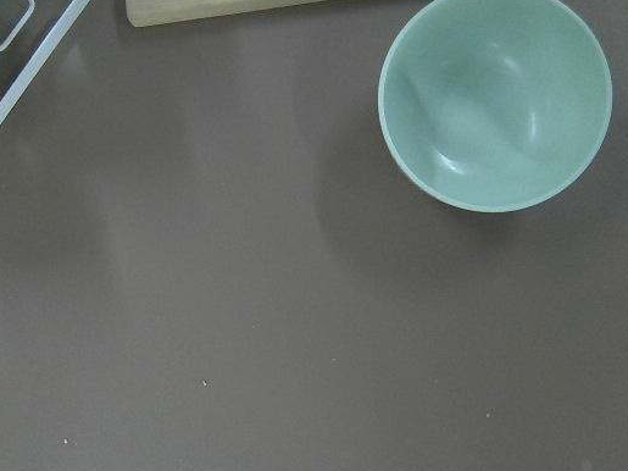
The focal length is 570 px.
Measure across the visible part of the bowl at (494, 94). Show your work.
True span ≈ 13.3 cm
Edge pixels: (378, 100), (611, 100)
Span in the image = 611 - 378 = 233 px
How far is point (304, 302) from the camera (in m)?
0.395
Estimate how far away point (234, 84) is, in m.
0.400
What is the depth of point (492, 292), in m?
0.385
